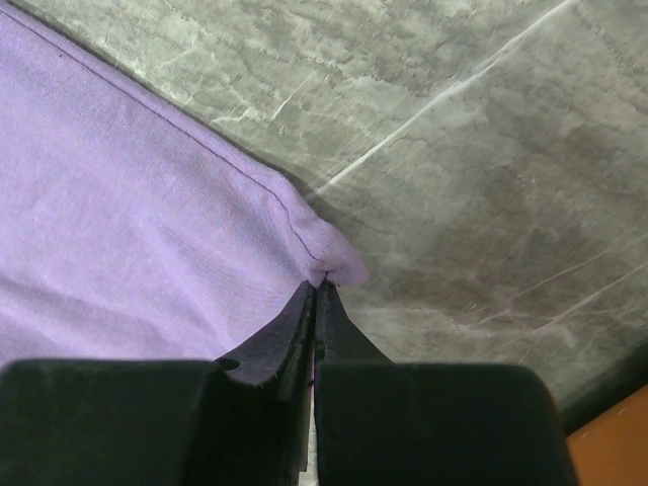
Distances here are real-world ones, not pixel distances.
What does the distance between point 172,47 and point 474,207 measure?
11.9 cm

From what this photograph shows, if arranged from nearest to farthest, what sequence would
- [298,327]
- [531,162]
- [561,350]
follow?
1. [298,327]
2. [531,162]
3. [561,350]

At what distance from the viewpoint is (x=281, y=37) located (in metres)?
0.124

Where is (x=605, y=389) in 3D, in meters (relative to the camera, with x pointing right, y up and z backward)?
(0.143, -0.078, -0.206)

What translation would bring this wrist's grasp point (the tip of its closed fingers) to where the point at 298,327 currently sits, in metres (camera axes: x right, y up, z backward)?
(-0.003, -0.003, 0.051)

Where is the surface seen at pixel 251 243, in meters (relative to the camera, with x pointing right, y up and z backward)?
(-0.031, -0.001, -0.155)

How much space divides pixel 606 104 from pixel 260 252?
0.441 feet

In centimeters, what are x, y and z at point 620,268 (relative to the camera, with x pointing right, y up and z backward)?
(12.3, -1.2, -16.9)

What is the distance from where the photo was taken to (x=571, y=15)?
0.122m

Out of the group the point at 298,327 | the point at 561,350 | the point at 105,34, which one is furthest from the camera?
the point at 561,350

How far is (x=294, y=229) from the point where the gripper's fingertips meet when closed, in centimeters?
2.4

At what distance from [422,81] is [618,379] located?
0.605ft

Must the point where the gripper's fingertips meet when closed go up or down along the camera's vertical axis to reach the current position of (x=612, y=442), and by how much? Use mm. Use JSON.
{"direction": "down", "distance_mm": 69}

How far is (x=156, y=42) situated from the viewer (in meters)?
0.124

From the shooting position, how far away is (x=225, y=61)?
0.127 meters

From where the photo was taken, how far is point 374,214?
154 millimetres

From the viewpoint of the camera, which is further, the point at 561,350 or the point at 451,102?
the point at 561,350

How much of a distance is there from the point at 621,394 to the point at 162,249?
0.239 meters

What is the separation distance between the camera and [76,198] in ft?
0.497

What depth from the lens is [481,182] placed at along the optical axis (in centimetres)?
14.9

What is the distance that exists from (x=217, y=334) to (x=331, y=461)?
0.163 metres

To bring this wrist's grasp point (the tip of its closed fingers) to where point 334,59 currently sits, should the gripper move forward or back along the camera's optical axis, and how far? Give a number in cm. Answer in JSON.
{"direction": "back", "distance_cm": 2.2}

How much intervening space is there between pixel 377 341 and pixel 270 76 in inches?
4.83

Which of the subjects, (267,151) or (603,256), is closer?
(267,151)

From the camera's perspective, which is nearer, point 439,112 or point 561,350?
point 439,112

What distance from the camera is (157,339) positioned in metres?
0.185

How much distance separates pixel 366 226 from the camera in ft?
0.513
